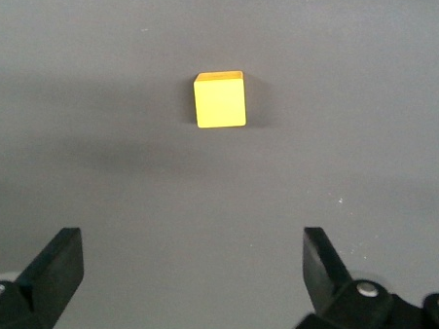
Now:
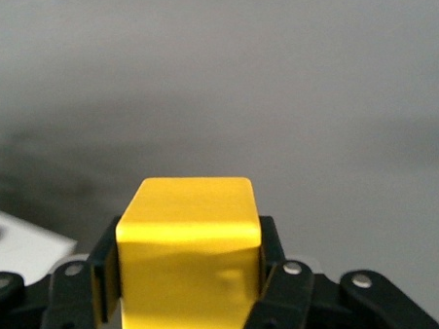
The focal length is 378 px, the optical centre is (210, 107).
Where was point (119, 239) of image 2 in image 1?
moved
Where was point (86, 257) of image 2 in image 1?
on the gripper
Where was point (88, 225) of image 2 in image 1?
out of view
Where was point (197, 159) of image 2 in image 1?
out of view
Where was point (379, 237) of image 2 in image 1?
[117, 225]
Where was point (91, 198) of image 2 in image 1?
out of view
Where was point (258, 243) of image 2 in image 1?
moved
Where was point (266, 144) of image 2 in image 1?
[21, 114]
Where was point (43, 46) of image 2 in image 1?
out of view
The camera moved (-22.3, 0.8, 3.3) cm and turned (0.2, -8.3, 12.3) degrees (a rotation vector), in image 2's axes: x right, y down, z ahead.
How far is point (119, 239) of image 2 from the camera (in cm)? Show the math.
Match in image 1: it moved, so can't triangulate
Estimated depth ≈ 12.4 cm
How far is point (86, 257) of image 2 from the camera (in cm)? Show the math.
Match in image 1: it moves with the camera, so can't triangulate
Estimated depth ≈ 12.7 cm
